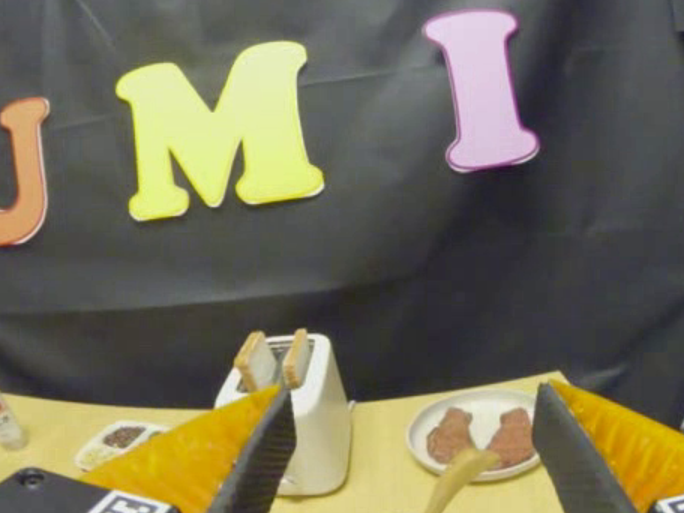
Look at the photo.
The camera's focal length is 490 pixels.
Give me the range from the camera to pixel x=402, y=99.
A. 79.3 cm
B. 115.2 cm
A.
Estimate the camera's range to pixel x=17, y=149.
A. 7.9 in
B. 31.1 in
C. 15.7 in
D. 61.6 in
B.
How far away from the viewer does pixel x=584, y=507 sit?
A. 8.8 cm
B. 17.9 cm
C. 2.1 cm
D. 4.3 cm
A.
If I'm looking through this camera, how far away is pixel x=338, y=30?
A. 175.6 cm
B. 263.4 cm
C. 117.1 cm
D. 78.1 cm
D.
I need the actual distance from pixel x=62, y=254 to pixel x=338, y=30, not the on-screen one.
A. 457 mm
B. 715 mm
B.
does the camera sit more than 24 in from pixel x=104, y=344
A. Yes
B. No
A.
